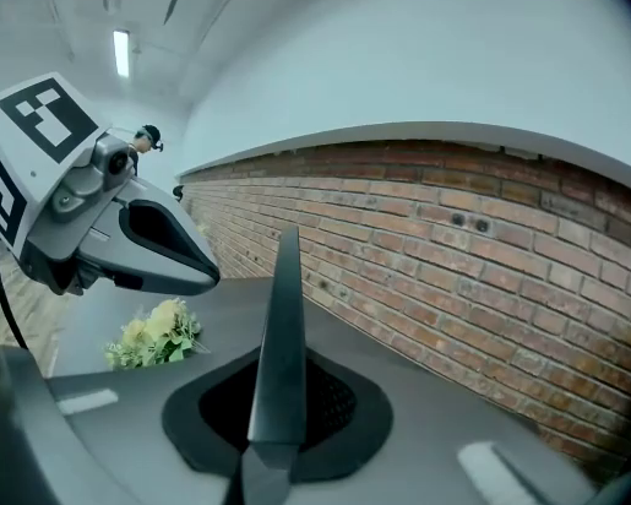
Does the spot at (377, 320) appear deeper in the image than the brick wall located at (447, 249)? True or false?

true

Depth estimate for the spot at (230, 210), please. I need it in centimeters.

135.5 centimeters

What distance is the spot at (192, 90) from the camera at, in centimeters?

235.4 centimeters

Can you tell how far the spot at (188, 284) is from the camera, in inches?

4.7 inches

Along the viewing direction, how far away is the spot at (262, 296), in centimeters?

69.3 centimeters

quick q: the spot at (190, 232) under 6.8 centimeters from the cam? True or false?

false

